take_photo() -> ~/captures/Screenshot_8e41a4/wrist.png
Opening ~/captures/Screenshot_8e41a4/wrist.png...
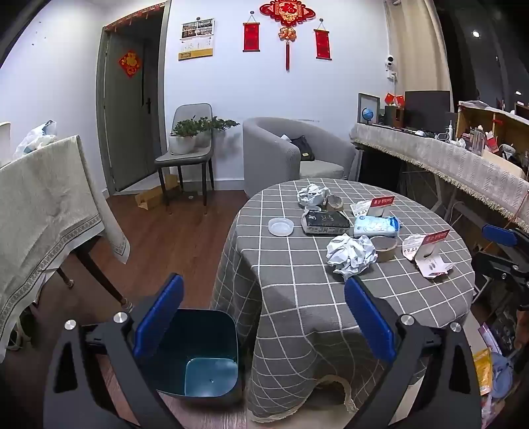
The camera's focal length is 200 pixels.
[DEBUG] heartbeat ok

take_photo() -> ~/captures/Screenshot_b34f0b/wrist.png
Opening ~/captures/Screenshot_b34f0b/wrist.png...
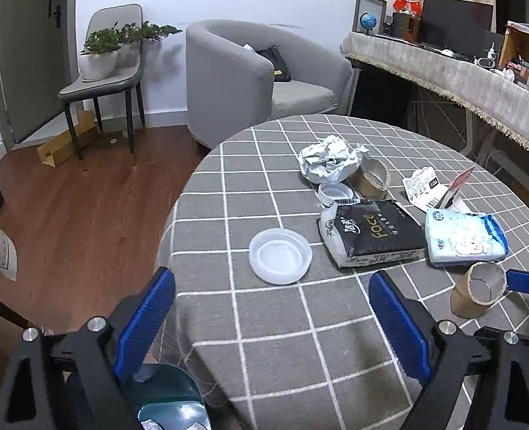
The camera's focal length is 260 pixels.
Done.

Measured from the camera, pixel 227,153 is 0.276 m away.
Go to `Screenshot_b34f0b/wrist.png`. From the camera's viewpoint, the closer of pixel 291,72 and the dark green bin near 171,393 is the dark green bin near 171,393.
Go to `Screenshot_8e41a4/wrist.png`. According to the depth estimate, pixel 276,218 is 0.359 m from the camera.
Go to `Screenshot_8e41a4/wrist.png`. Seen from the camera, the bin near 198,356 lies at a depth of 0.550 m.
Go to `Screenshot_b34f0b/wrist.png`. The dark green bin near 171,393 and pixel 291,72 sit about 1.456 m from each other.
